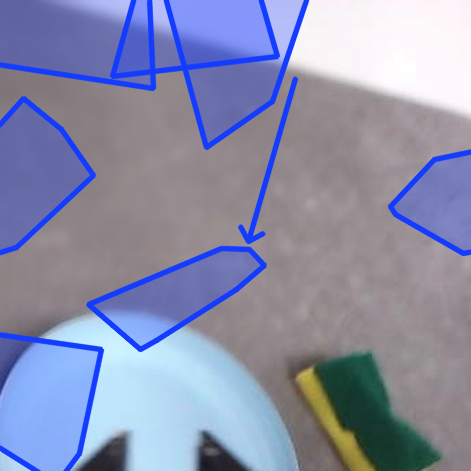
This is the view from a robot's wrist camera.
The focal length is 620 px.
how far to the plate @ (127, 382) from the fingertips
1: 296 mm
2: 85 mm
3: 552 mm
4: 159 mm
1
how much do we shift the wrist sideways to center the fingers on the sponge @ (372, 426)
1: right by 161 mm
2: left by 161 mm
1
